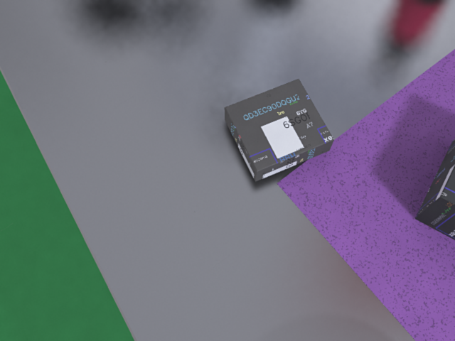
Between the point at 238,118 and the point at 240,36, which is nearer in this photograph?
the point at 238,118

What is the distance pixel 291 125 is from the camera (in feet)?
1.662

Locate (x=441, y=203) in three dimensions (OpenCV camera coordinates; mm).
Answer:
(183, 28, 448)

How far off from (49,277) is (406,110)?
92.6 cm

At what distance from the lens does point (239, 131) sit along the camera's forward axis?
0.504 metres

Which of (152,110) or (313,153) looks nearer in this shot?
(313,153)

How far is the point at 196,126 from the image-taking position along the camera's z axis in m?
0.537

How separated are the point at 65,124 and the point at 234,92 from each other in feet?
0.584

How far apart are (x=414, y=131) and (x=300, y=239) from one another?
0.168 metres

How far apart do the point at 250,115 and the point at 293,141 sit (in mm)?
49

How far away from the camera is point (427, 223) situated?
49.2 cm

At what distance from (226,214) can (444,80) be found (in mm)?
277

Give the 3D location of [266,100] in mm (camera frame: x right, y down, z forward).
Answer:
(39, -69, 517)

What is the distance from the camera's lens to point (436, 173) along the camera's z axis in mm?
514

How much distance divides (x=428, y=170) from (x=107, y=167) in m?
0.319

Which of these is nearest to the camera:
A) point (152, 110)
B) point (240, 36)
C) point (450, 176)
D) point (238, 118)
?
point (450, 176)

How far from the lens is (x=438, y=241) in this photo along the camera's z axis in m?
0.491

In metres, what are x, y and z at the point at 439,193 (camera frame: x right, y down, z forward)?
(0.183, 0.020, 0.450)

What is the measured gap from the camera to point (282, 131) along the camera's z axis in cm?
50.4

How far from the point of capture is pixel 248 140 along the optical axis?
1.642 feet

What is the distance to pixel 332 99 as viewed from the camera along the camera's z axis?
1.802 ft

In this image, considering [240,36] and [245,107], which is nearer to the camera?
[245,107]

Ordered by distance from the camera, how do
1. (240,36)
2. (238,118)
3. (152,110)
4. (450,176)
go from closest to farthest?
(450,176)
(238,118)
(152,110)
(240,36)
